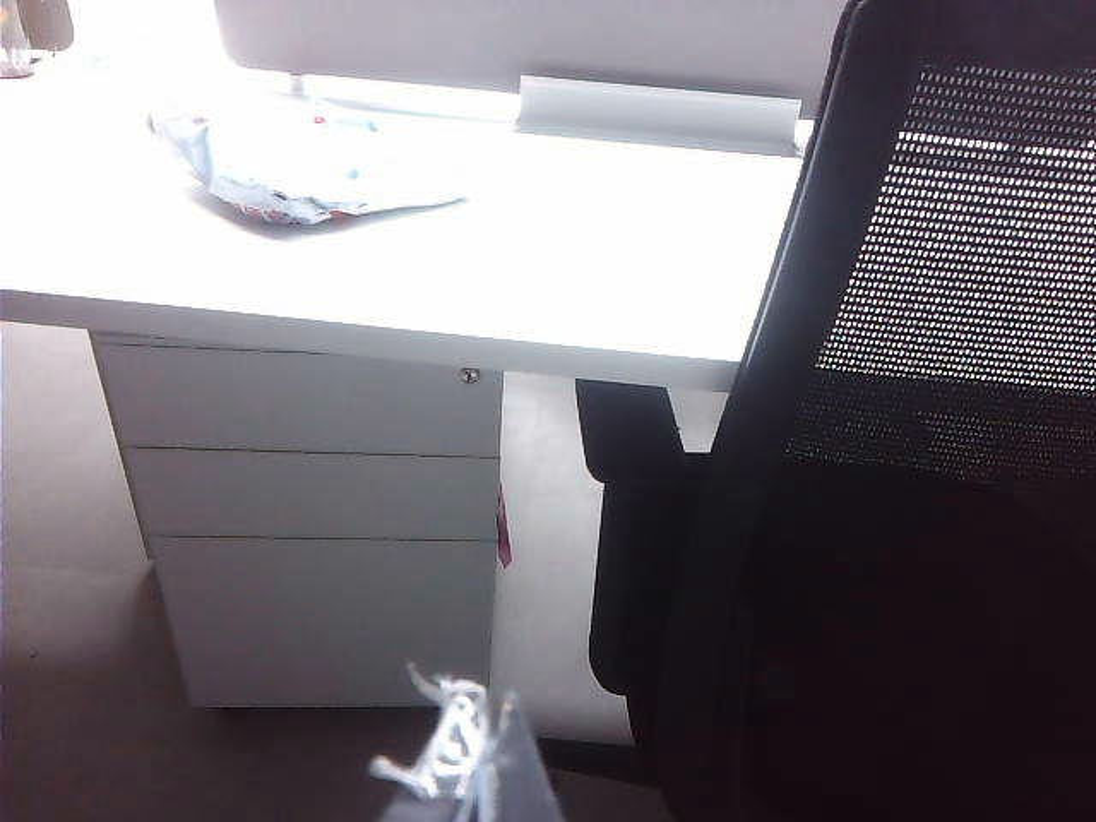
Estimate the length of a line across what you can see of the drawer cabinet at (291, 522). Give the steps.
Physical size ≈ 39.8 cm
Edge pixels: (141, 519), (496, 528)
Size in pixels = √((496 - 141)² + (528 - 519)²) = 355 px
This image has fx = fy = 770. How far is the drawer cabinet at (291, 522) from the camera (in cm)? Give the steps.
Distance from the camera = focal length · physical size / size in pixels = 770 · 39.8 / 355 = 86.3 cm
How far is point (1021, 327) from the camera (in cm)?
41.7
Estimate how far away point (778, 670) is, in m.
0.574
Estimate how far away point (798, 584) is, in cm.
53.3
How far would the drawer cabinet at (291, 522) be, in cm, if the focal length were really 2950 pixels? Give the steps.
Distance from the camera = focal length · physical size / size in pixels = 2950 · 39.8 / 355 = 330.7 cm
